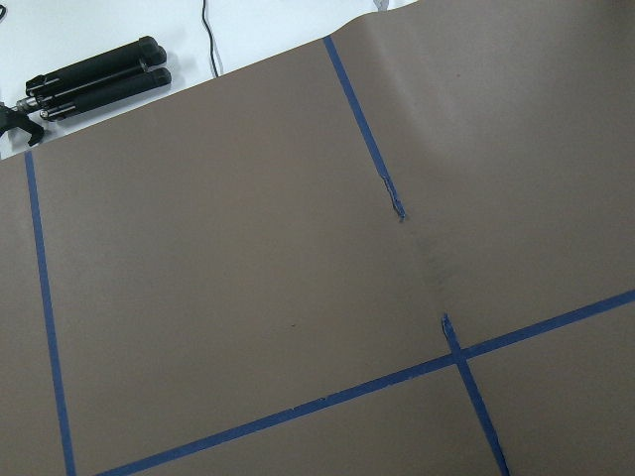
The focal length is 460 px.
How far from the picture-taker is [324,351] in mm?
462

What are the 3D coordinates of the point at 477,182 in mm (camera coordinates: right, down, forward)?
(168, -61, 486)

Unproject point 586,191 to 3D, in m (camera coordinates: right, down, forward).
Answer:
(0.272, -0.050, 0.467)

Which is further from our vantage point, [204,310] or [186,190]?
[186,190]

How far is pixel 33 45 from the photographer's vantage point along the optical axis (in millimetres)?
766

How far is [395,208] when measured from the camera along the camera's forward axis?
492 mm

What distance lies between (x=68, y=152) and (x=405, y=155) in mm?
412

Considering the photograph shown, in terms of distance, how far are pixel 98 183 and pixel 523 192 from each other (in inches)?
19.00

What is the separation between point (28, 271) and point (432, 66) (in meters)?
0.526

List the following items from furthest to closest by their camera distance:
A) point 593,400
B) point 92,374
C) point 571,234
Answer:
point 92,374 → point 571,234 → point 593,400

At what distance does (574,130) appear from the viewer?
0.486 meters

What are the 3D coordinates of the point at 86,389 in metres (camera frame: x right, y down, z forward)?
(-0.245, 0.157, 0.488)

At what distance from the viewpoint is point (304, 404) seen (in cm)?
45.2

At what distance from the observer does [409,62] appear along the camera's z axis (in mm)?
538

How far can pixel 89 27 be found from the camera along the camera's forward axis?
75.8 centimetres

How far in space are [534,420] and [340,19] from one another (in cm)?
58.5

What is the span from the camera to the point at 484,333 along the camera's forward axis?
445 mm

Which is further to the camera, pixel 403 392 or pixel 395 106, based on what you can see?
pixel 395 106

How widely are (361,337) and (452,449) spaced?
130 millimetres

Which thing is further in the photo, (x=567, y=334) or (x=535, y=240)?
(x=535, y=240)

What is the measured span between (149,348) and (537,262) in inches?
16.06

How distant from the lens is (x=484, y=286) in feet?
1.498

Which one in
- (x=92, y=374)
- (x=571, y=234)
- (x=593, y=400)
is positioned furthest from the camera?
(x=92, y=374)
